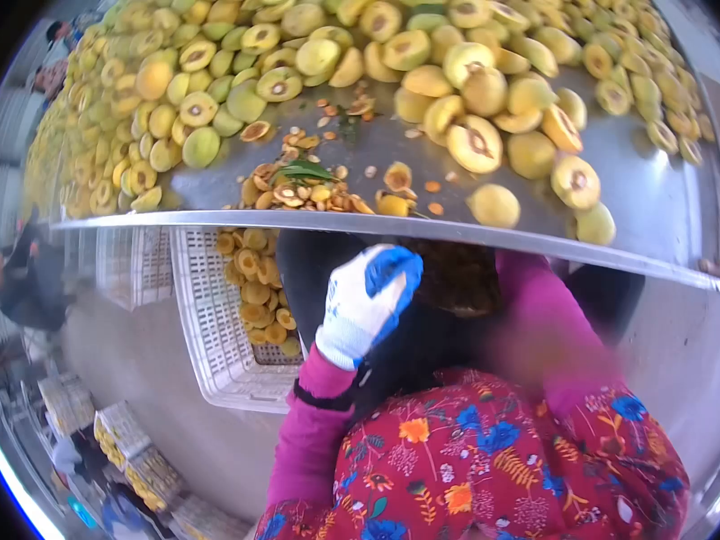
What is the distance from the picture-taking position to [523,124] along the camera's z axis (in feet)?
0.86

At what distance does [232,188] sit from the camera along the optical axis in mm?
403

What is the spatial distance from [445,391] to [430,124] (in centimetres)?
30.9

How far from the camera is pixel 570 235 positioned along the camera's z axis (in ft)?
1.02

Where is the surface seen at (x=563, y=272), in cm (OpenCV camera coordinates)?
(37.9, 0.2, 41.6)

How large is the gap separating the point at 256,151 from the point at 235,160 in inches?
1.70

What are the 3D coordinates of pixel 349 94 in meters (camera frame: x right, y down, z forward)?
(-0.020, -0.264, 0.355)

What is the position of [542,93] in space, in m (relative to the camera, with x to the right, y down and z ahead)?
(0.221, -0.223, 0.236)

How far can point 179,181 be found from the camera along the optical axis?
0.43 meters

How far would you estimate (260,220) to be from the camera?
1.103 feet

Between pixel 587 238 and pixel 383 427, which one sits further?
pixel 587 238

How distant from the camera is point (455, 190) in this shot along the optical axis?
1.073ft

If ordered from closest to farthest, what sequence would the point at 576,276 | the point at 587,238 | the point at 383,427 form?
1. the point at 383,427
2. the point at 587,238
3. the point at 576,276

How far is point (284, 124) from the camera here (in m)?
0.38

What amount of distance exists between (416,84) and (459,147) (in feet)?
0.32

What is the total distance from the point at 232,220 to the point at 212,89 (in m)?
0.26

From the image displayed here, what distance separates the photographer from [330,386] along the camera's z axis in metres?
0.25

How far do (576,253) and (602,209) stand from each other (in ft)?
0.28

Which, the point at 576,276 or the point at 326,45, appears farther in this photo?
the point at 576,276

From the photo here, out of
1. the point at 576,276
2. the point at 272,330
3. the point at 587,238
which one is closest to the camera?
the point at 587,238

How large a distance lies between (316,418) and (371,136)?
35.4 centimetres

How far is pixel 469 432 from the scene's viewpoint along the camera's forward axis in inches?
8.05
